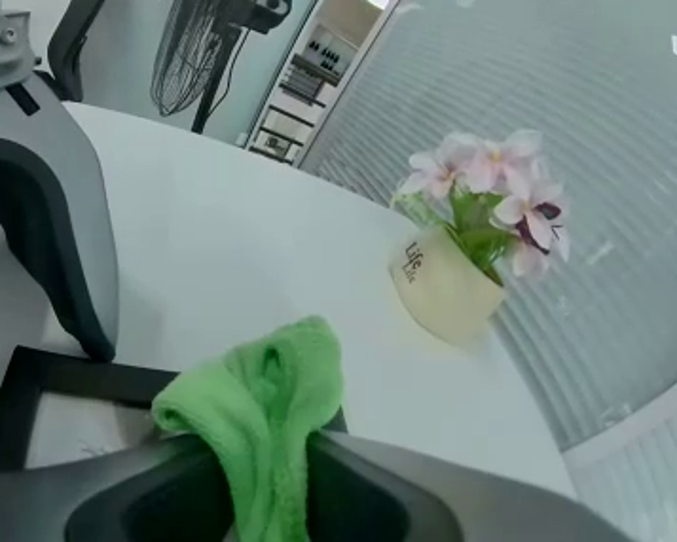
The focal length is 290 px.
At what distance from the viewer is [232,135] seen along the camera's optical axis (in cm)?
168.9

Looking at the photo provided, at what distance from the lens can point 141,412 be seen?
0.085 m

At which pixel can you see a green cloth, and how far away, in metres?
[264,440], 0.083 metres

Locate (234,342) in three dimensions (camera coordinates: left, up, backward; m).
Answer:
(0.055, -0.038, -0.143)

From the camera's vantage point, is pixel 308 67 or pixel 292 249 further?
pixel 308 67

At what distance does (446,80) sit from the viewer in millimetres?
619

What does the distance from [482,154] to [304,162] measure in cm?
95.0

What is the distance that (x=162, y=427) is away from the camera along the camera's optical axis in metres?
0.079

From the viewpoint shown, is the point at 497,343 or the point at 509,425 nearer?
the point at 509,425

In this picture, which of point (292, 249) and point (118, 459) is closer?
point (118, 459)

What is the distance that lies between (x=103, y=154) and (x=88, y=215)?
18.0 centimetres

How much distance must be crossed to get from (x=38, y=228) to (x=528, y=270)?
30.4cm

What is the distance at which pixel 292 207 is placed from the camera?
30.8cm

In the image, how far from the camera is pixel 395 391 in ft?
0.642

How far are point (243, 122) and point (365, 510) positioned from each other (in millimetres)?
2006

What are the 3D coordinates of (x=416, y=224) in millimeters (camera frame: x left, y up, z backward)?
(-152, 90, -565)

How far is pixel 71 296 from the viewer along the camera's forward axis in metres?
0.074

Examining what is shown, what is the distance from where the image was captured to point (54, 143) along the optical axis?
6.2 cm
